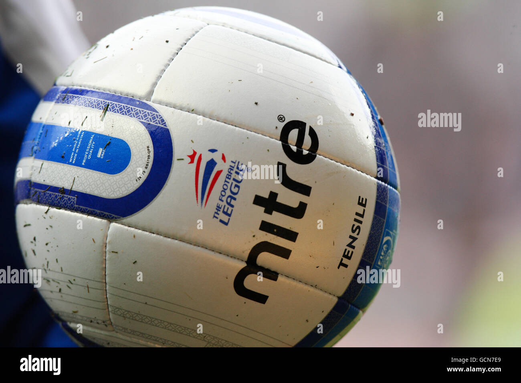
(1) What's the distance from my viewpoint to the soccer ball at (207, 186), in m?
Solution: 0.393 meters.
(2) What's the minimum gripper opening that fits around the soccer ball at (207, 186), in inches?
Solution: 8.7 inches.
